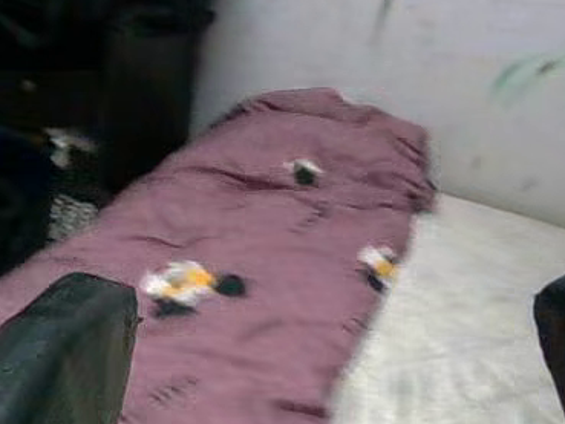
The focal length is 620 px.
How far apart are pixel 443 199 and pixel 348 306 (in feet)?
1.750

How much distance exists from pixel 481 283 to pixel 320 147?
39.1 centimetres

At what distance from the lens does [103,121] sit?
1093mm

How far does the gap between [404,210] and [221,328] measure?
0.498 meters

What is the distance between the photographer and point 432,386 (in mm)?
680

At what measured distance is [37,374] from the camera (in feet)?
0.219

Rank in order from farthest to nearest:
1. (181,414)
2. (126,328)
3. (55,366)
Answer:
(181,414) > (126,328) > (55,366)

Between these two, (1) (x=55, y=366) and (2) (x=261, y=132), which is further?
(2) (x=261, y=132)

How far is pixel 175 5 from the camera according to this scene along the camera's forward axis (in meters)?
1.063

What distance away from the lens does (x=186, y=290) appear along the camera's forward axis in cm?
74.5

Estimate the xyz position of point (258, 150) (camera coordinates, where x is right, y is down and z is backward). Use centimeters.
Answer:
(-4.3, -10.5, -110.3)

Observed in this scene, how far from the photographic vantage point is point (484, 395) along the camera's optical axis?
681mm

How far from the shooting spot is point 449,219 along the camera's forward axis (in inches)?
45.09

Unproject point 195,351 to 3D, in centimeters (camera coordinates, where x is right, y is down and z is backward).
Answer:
(-9.1, 14.6, -64.1)

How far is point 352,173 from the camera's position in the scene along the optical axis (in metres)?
1.111

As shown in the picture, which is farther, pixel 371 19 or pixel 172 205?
pixel 371 19

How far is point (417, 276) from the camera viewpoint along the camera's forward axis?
3.012 feet

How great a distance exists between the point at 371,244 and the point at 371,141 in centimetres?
30.9

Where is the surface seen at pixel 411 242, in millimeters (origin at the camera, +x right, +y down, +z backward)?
(212, 52, -1020)

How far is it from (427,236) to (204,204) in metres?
0.383

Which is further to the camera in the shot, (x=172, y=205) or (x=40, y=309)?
(x=172, y=205)

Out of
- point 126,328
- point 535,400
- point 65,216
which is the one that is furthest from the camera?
point 65,216

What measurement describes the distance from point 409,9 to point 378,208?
16.46 inches
